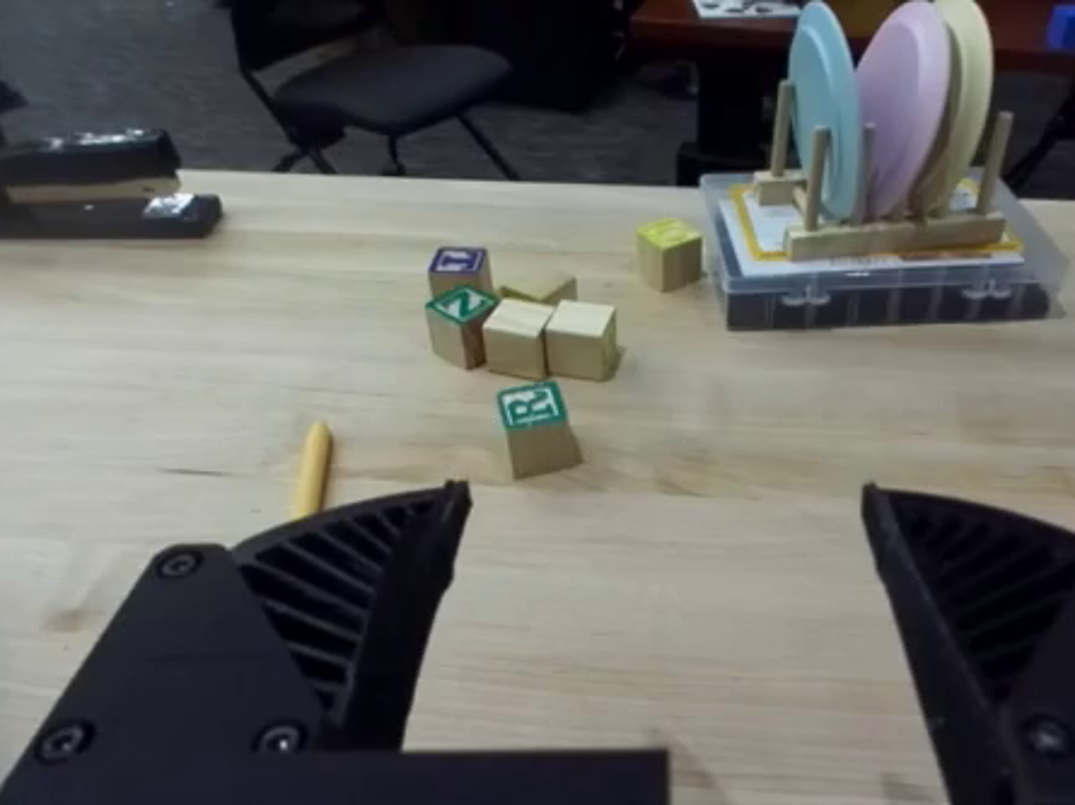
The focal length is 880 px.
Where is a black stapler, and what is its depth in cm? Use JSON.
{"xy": [85, 184], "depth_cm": 56.1}
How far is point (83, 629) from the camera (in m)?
0.345
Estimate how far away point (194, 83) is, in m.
3.083
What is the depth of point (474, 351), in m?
0.468
